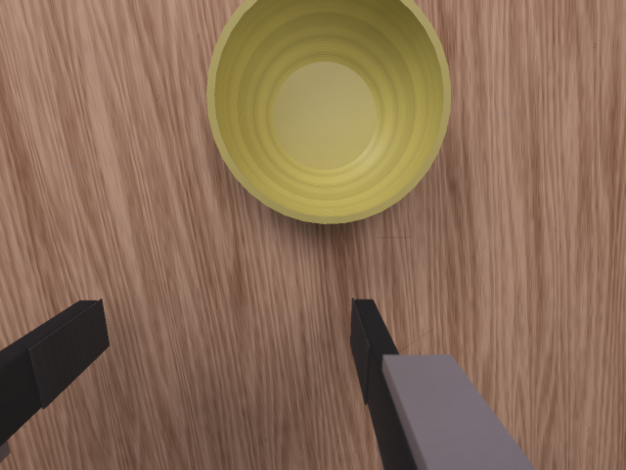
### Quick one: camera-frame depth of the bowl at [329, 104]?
150 millimetres.

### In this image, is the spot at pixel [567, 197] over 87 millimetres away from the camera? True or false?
True.

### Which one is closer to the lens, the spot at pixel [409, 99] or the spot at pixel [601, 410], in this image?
The spot at pixel [409, 99].

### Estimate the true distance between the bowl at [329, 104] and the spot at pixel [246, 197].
60 millimetres.

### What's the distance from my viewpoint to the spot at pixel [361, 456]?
185 millimetres.

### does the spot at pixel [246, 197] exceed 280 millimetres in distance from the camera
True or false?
False.

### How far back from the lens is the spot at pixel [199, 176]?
156 millimetres.

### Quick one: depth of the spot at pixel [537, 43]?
154 millimetres.

